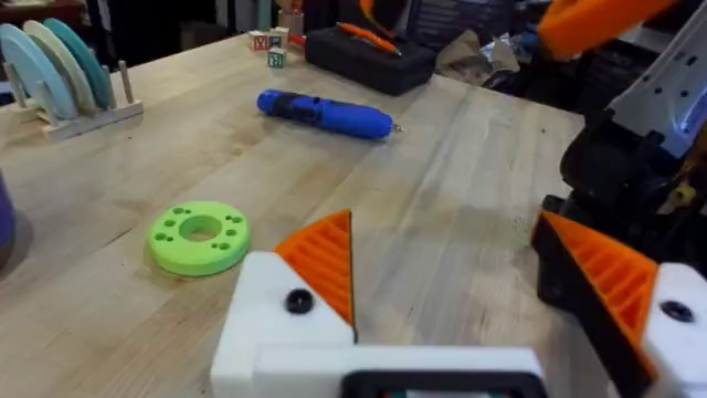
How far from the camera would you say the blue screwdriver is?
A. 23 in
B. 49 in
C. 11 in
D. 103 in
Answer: A
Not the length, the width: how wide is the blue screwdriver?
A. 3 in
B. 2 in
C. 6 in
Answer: B
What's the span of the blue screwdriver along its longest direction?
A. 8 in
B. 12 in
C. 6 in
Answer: A
